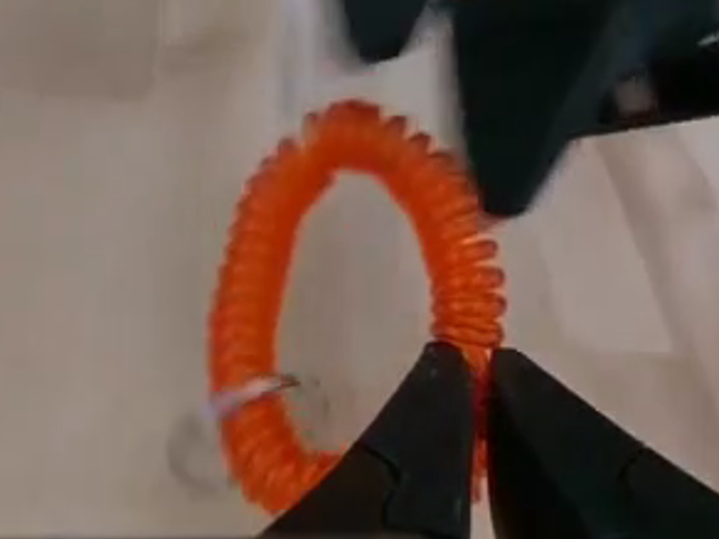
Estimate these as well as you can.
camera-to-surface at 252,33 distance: 31.7 centimetres.
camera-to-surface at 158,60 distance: 29.0 centimetres.
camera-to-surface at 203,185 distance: 25.6 centimetres.
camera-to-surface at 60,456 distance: 19.0 centimetres.
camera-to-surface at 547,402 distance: 8.5 centimetres.
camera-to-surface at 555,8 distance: 16.8 centimetres.
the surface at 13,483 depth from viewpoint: 18.4 centimetres.
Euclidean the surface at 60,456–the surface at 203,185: 9.9 centimetres.
